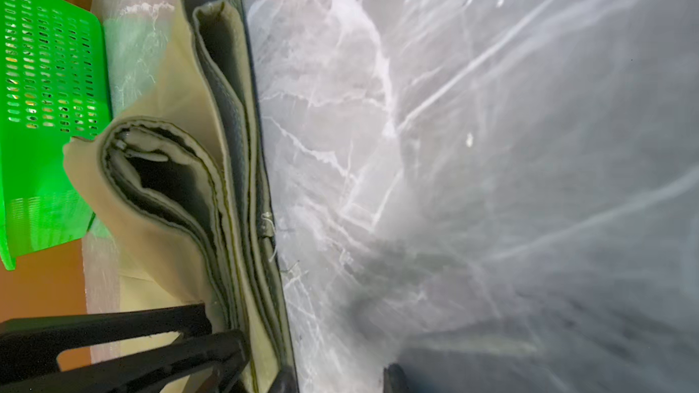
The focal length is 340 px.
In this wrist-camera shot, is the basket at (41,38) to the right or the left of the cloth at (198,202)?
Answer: Left.
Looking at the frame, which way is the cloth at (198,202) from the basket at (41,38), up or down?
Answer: Down.
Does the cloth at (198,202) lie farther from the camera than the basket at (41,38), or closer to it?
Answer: Closer.
